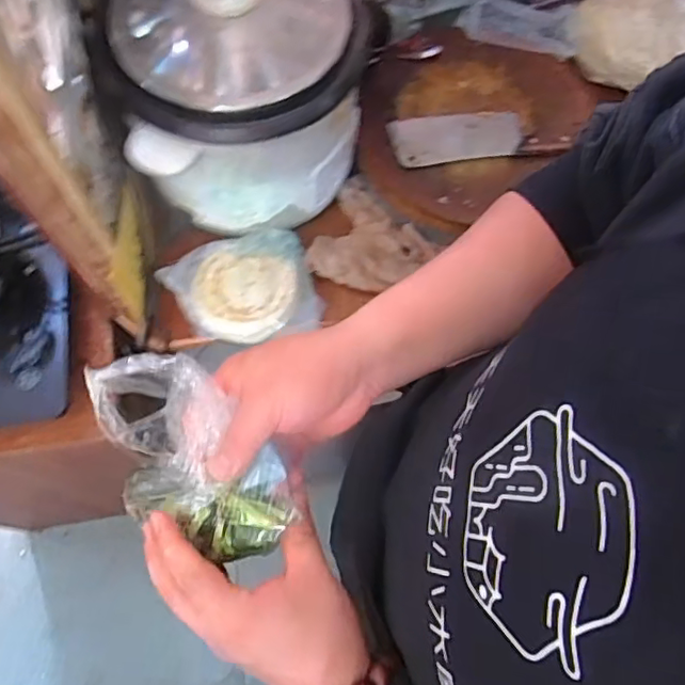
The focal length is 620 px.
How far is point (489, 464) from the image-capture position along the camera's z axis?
304mm

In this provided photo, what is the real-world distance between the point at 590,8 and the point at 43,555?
1.439m

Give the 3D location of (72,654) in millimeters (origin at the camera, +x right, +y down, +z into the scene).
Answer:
(-566, 654, 1299)

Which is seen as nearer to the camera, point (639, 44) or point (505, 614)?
point (505, 614)

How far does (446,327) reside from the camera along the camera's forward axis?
1.380 ft

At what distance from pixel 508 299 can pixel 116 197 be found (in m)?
0.430

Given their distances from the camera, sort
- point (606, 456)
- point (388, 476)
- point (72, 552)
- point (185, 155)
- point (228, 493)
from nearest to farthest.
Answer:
point (606, 456), point (228, 493), point (388, 476), point (185, 155), point (72, 552)

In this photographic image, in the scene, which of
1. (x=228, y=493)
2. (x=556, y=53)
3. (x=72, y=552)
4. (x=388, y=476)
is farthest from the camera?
(x=72, y=552)

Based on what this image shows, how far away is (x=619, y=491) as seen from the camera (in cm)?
23.7

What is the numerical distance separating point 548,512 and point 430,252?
0.520m

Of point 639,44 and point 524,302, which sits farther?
point 639,44

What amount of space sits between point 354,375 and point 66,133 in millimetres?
340

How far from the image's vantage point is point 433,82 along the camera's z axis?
0.780 metres

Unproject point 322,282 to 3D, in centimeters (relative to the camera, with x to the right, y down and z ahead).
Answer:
(-2.4, -7.4, 76.0)

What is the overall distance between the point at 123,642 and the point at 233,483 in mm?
1177

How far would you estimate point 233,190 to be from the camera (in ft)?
2.209

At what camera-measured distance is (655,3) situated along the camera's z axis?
0.781 metres

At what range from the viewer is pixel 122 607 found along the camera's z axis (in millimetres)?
1376

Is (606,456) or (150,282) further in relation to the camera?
(150,282)

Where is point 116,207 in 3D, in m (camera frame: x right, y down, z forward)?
(-0.233, -0.139, 0.640)

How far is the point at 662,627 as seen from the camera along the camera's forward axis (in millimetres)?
204

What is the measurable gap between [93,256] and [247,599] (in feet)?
1.317

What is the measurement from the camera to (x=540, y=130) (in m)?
0.756
